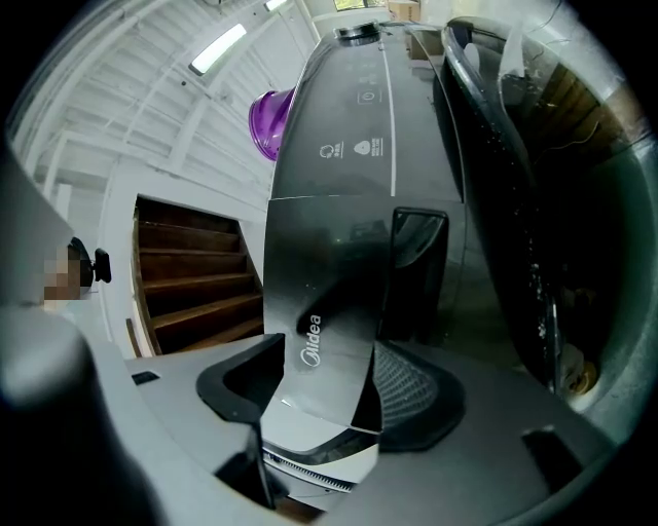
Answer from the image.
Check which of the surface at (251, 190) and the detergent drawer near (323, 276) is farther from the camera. the surface at (251, 190)
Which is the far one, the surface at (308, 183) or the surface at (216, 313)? the surface at (216, 313)
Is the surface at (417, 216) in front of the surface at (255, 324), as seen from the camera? yes
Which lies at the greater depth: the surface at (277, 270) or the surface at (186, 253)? the surface at (186, 253)
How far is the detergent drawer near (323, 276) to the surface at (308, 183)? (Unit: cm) approximately 8.0 cm
